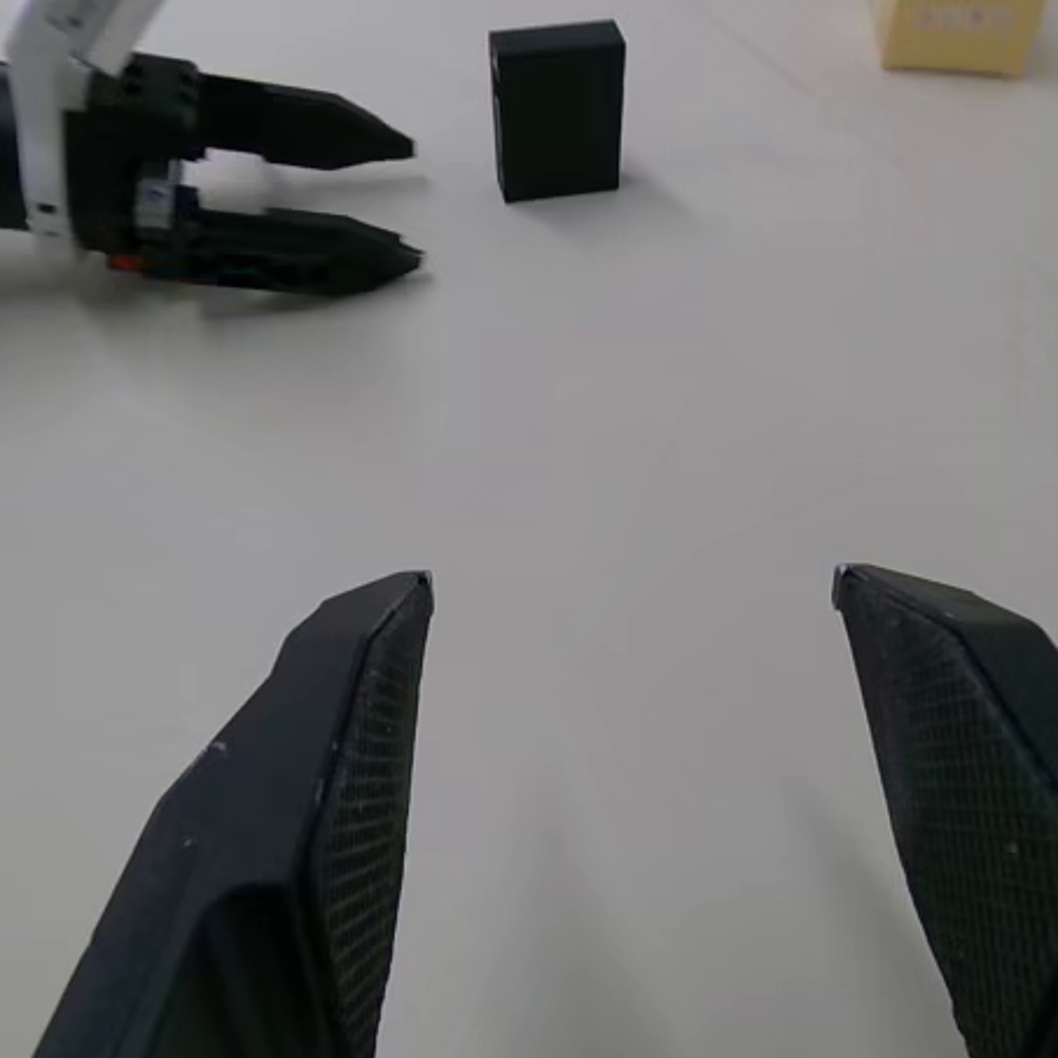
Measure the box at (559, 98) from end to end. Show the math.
True size ≈ 5.6 cm
Endpoints: (555, 27), (566, 195)
Size in pixels = √((566 − 555)² + (195 − 27)²) = 168 px
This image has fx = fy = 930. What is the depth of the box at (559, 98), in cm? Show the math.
Depth = focal length × true size ÷ size in pixels = 930 × 5.6 ÷ 168 = 31.0 cm
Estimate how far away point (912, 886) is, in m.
0.083
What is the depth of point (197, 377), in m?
0.279
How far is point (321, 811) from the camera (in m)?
0.062
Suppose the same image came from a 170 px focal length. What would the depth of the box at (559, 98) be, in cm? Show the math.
Depth = focal length × true size ÷ size in pixels = 170 × 5.6 ÷ 168 = 5.7 cm
